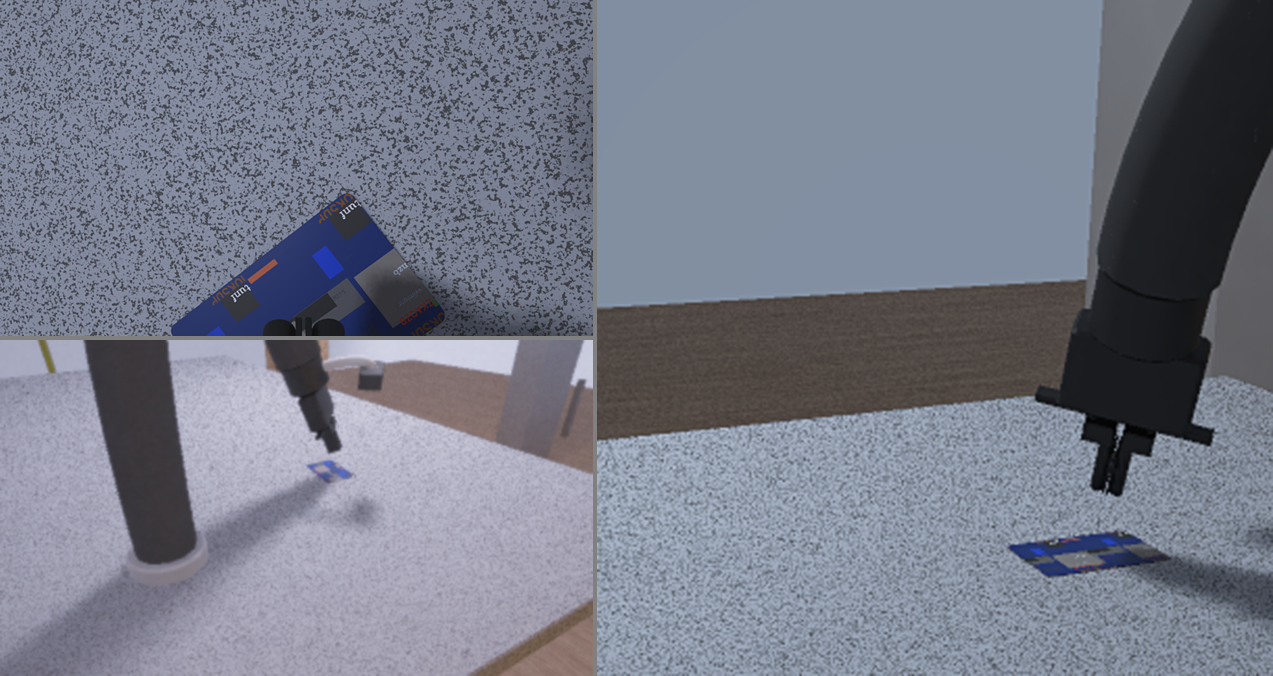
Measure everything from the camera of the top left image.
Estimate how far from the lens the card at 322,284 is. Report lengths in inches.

Depth: 5.9 in.

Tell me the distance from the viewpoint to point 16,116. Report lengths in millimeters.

About 170 mm.

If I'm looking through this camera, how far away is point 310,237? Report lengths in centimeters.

Looks like 15.1 cm.

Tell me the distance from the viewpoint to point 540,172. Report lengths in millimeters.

138 mm.

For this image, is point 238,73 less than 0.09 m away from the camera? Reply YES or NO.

NO

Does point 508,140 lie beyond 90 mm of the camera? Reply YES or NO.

YES

